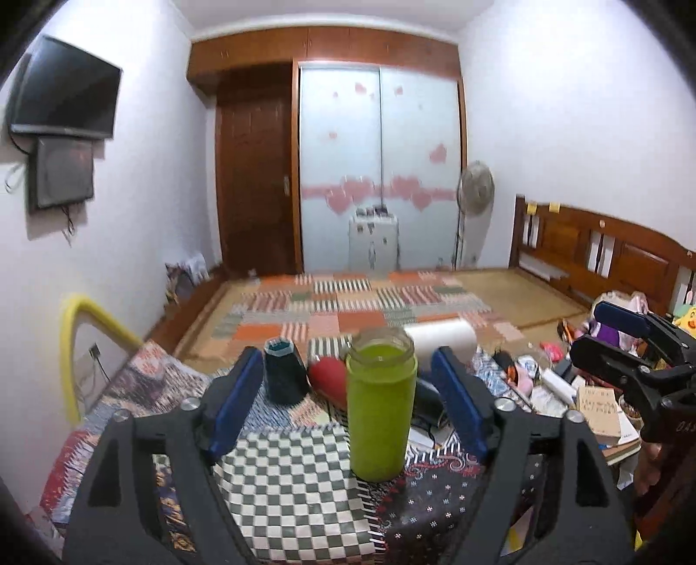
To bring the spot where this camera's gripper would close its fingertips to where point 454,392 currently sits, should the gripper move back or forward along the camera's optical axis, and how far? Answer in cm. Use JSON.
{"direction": "back", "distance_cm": 3.4}

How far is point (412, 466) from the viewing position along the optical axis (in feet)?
0.84

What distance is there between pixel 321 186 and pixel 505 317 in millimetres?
1738

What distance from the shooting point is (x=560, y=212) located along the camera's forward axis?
1.16 metres

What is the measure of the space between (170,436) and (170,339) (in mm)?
897

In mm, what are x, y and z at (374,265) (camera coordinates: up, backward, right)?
(113, -2002, 198)

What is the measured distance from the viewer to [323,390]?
0.36 m

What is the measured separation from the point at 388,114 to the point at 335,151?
0.58 meters

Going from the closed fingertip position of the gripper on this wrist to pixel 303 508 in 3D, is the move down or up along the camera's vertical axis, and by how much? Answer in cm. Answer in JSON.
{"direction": "down", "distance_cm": 21.0}

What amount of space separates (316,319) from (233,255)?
2.18 m

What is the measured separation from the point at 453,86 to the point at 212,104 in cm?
252.6

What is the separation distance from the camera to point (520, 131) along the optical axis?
1.37 meters

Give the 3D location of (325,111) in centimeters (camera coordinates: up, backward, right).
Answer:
(142.2, -192.5, -19.5)

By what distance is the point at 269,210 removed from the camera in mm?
2698

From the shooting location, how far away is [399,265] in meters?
2.42

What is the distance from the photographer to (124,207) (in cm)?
113.3

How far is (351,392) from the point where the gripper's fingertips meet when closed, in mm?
103

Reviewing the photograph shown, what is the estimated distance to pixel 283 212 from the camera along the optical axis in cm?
272.2

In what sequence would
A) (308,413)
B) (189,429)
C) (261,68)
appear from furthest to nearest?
(261,68)
(308,413)
(189,429)

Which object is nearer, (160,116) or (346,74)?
(160,116)

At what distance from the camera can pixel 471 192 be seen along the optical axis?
1.74 metres

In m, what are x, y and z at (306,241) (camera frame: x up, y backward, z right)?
(0.333, -2.281, -0.362)

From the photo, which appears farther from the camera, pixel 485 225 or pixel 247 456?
pixel 485 225

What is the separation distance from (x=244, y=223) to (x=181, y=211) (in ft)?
2.74

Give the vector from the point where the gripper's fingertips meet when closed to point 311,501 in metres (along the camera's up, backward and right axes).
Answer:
(-0.206, -0.085, -0.040)

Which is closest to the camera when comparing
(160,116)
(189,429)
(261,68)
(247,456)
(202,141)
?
(189,429)
